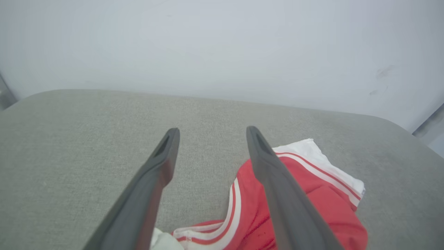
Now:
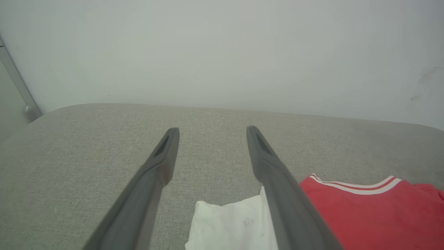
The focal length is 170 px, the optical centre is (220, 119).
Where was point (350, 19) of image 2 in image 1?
[318, 20]
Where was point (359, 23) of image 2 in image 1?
[326, 23]
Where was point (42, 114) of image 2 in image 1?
[16, 99]
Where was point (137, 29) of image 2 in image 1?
[116, 16]
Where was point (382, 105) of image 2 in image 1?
[344, 98]
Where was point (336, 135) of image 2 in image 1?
[297, 123]
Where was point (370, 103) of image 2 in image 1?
[334, 96]
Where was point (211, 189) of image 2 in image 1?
[185, 165]
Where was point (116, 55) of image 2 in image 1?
[94, 40]
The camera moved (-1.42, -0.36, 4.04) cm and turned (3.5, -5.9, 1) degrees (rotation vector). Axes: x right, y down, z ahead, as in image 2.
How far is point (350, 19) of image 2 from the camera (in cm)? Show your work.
Same point in image 1: (318, 20)
Lens distortion: too large to triangulate
Depth by eye ≈ 45.4 cm
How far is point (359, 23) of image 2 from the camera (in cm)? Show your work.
Same point in image 1: (326, 23)
Lens distortion: too large to triangulate
Depth by eye ≈ 45.9 cm
